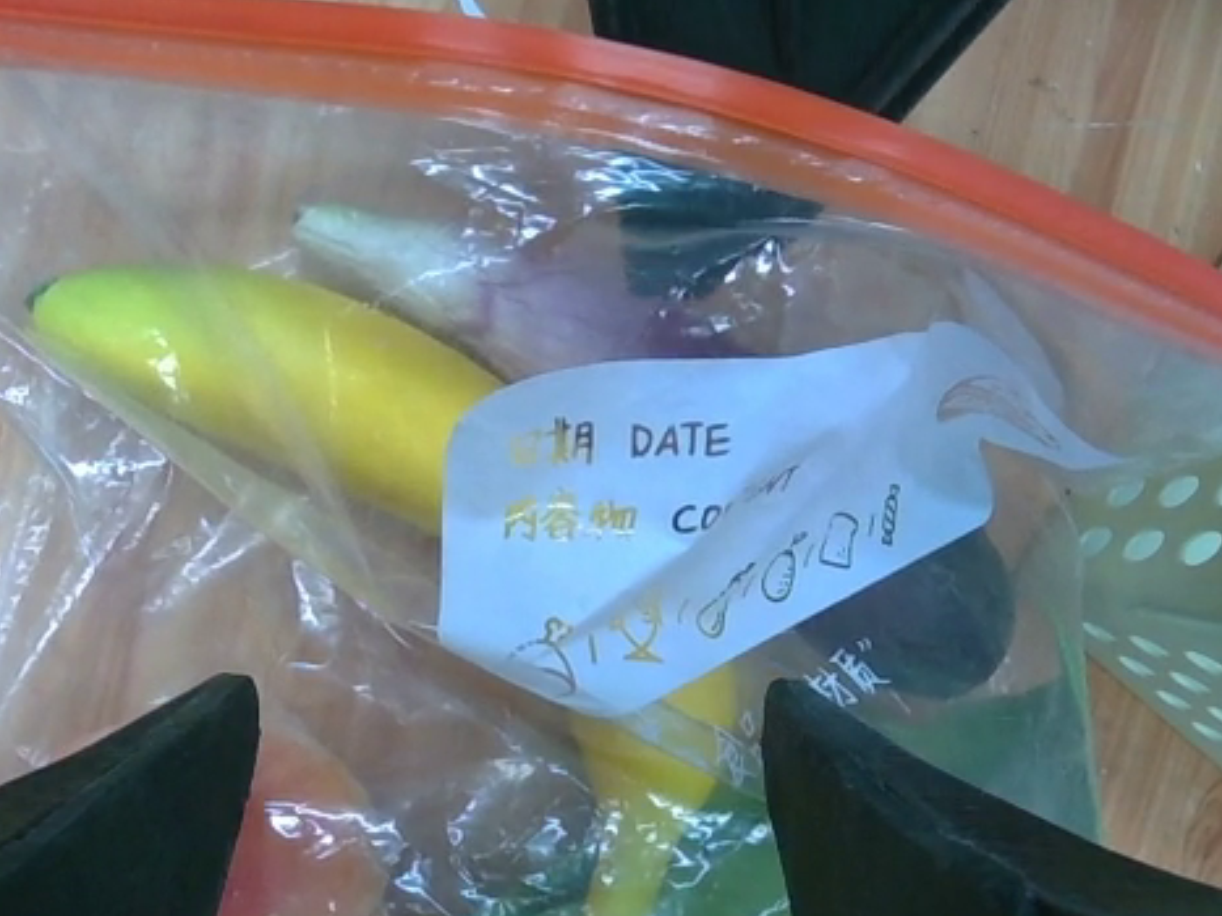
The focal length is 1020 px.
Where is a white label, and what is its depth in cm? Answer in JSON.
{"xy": [647, 514], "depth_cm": 13.6}
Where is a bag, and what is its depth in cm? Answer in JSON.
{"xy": [396, 257], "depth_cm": 20.0}
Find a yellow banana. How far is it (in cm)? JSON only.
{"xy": [276, 367], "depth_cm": 17.8}
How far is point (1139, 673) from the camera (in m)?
0.249
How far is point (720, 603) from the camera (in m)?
0.146
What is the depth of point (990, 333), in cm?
14.9
